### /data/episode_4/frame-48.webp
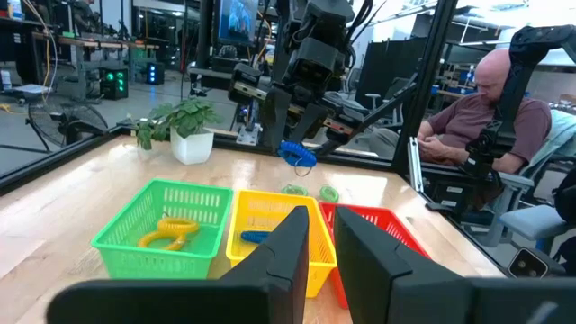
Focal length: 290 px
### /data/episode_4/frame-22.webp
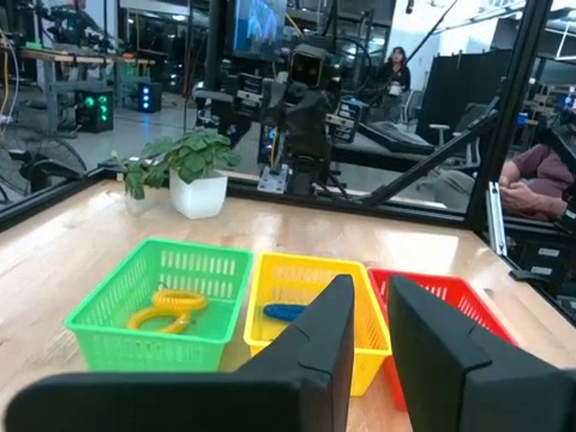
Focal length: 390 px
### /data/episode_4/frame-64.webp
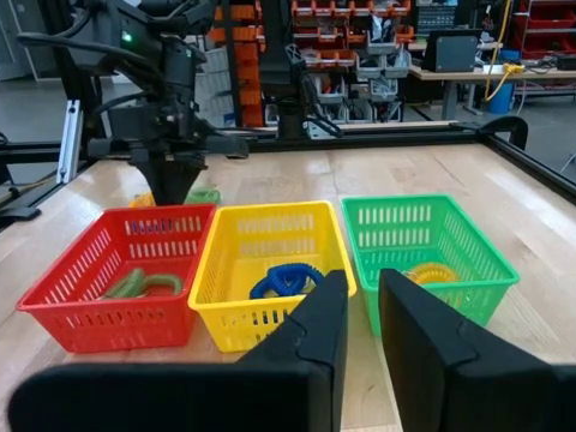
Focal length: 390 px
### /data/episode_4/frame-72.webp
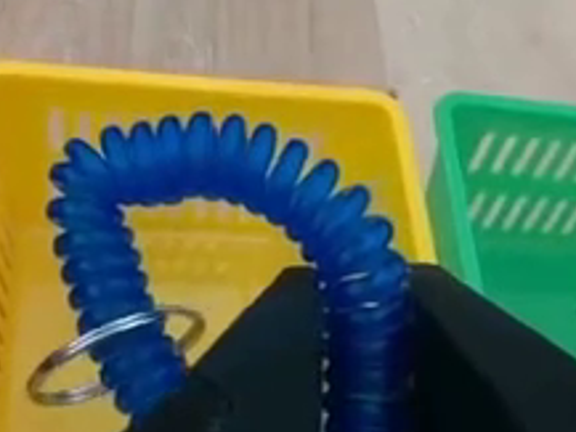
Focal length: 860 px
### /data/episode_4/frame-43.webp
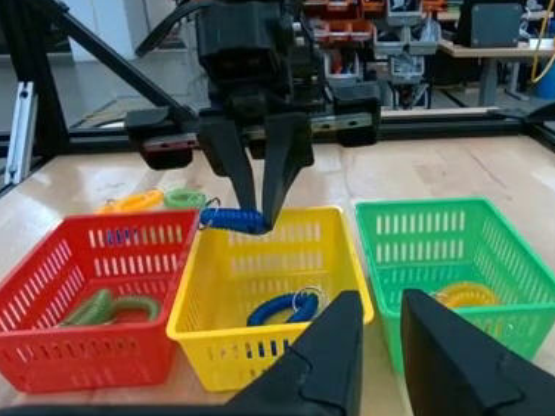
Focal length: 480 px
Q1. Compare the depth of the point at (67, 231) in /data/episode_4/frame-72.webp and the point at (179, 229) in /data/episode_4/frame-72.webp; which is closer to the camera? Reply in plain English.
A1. The point at (67, 231) in /data/episode_4/frame-72.webp is in front.

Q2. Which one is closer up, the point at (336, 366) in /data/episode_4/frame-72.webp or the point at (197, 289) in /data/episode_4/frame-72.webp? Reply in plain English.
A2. The point at (336, 366) in /data/episode_4/frame-72.webp is closer.

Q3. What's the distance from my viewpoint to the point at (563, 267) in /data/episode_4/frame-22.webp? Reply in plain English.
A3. Maybe 0.78 m.

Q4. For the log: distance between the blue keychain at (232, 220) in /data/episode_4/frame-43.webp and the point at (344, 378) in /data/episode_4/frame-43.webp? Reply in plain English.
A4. Around 0.25 m.

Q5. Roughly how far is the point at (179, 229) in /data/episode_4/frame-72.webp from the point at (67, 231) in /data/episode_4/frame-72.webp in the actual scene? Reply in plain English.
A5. Close to 0.15 m.

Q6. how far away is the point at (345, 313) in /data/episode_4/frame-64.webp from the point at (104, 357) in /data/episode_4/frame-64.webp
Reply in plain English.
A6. Straight line: 0.27 m.

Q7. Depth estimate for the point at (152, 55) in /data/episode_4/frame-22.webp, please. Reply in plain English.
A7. I'd estimate 3.84 m.

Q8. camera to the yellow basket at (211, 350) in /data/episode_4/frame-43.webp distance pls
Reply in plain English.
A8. Close to 0.26 m.

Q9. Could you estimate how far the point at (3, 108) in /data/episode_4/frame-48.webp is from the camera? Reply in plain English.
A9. Looks like 3.04 m.

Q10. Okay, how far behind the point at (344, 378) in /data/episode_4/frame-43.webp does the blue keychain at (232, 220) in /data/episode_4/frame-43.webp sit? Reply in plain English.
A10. 0.25 m farther.

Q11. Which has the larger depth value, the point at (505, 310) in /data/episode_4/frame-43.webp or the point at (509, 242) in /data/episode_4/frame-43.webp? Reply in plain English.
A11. Looks like the point at (509, 242) in /data/episode_4/frame-43.webp.

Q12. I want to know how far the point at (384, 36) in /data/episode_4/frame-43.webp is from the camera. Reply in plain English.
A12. It's roughly 2.10 m from the lens.

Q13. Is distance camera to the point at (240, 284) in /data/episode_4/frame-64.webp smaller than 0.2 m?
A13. No.

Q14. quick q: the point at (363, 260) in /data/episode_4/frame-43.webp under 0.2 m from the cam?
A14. No.

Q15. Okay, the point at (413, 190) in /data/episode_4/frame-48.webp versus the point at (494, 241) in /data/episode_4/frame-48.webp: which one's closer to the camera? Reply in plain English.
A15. The point at (413, 190) in /data/episode_4/frame-48.webp sits closer.

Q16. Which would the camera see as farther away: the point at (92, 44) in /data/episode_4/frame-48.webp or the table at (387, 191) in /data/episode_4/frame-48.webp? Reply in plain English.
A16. The point at (92, 44) in /data/episode_4/frame-48.webp is more distant.

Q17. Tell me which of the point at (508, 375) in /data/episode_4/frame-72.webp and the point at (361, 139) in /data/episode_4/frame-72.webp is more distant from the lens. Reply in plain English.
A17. It's the point at (361, 139) in /data/episode_4/frame-72.webp.

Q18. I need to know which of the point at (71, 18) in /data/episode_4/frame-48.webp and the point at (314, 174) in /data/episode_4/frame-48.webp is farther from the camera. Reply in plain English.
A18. My answer is the point at (71, 18) in /data/episode_4/frame-48.webp.

